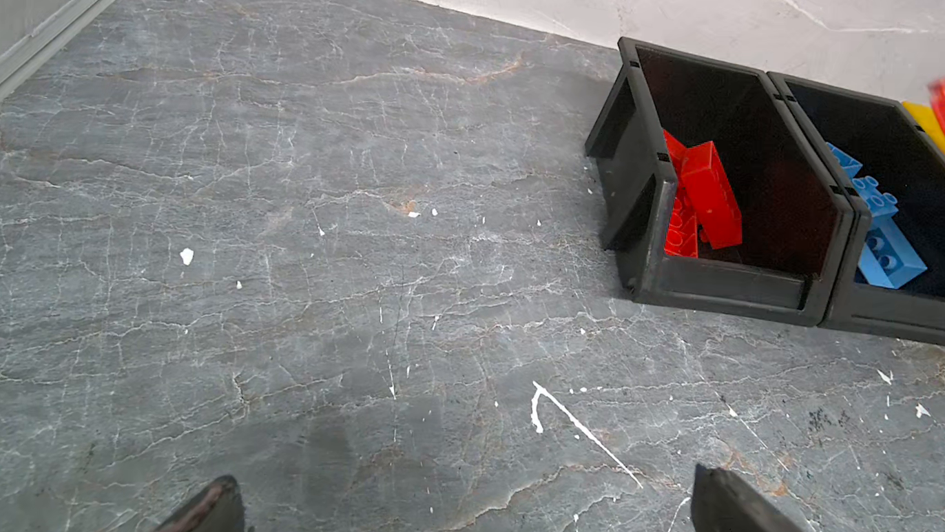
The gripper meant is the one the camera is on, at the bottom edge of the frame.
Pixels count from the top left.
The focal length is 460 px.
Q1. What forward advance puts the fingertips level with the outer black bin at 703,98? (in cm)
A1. 31

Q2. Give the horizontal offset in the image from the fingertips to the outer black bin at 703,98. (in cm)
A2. right by 18

